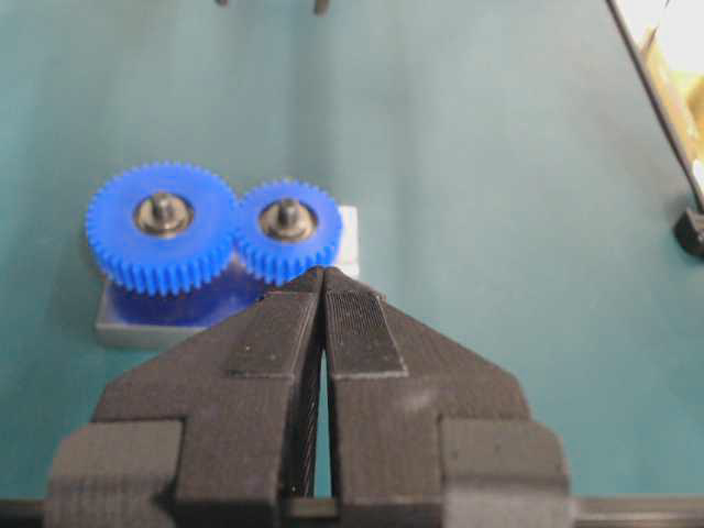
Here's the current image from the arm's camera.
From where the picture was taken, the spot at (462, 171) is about 525 mm away.
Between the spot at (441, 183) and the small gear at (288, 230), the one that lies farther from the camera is the spot at (441, 183).
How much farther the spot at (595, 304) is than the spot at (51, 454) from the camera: 93 mm.
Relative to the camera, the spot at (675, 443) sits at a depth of 398 mm.
